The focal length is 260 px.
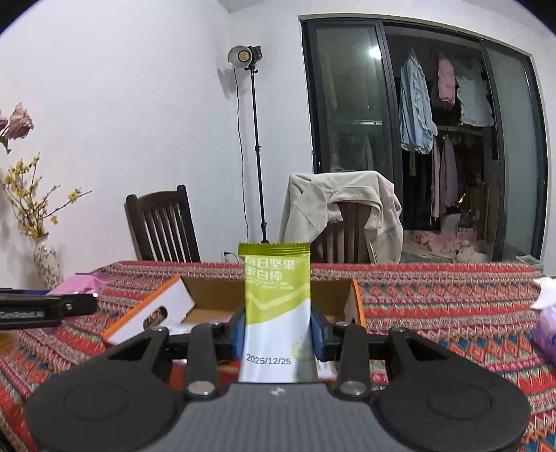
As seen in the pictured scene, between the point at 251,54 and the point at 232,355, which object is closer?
the point at 232,355

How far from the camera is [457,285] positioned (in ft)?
1.562

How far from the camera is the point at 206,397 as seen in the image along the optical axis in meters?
0.053

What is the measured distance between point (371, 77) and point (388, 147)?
0.611 metres

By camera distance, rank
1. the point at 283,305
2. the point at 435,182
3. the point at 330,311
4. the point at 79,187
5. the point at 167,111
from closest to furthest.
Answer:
the point at 283,305 < the point at 330,311 < the point at 79,187 < the point at 167,111 < the point at 435,182

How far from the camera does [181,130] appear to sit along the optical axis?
1.189 metres

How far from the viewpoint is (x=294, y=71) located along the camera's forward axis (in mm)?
1624

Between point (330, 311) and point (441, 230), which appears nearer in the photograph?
point (330, 311)

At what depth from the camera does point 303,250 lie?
137 millimetres

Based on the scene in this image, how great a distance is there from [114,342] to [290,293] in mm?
276

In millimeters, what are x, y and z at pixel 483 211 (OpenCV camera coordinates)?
(2973, -579, 2854)

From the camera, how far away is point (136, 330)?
33.6 cm

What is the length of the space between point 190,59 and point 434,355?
1717 millimetres

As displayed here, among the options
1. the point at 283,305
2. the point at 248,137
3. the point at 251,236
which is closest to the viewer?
the point at 283,305

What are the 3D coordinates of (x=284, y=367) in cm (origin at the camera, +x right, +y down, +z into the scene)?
(0.2, 5.3, 10.9)

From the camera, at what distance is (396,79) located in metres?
1.995

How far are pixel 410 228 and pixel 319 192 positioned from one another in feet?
8.142

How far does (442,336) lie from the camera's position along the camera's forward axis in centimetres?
33.1

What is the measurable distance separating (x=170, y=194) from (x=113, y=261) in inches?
17.63

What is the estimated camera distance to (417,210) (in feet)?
9.560

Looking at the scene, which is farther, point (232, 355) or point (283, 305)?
point (283, 305)

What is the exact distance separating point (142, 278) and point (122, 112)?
2.260ft

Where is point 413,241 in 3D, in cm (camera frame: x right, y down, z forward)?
(176.7, -12.1, 307.2)
